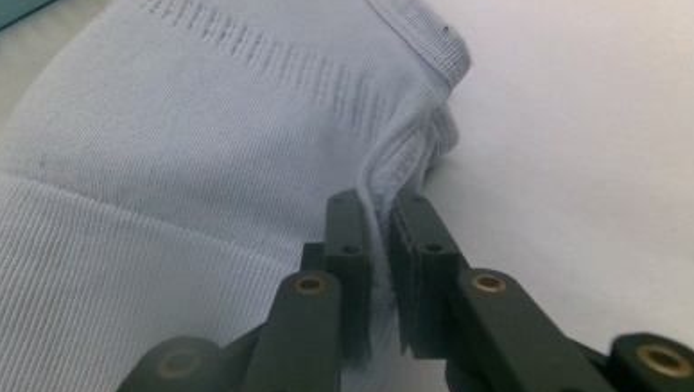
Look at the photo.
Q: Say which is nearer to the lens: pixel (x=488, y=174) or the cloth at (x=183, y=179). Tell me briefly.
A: Should be the cloth at (x=183, y=179).
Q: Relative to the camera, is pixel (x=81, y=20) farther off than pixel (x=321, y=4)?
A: yes
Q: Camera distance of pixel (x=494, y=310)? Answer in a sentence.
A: That's 2.4 inches.
